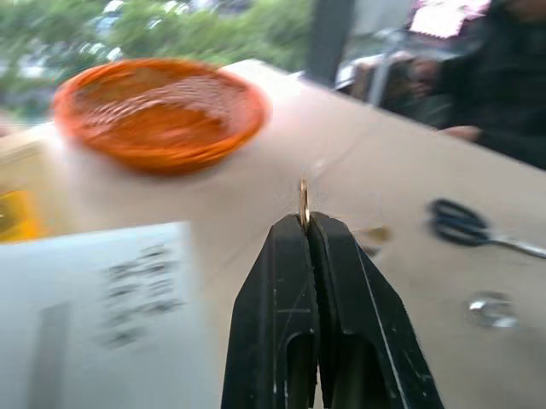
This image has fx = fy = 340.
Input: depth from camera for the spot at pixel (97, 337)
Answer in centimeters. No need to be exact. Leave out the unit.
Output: 13
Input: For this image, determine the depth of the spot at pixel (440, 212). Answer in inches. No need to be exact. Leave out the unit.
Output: 18
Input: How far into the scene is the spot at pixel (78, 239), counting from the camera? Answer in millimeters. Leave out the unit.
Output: 162
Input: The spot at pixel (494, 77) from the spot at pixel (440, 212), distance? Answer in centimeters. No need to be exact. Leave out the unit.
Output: 66
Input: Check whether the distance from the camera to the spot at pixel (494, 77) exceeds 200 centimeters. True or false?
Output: false
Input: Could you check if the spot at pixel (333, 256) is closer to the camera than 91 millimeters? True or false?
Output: true
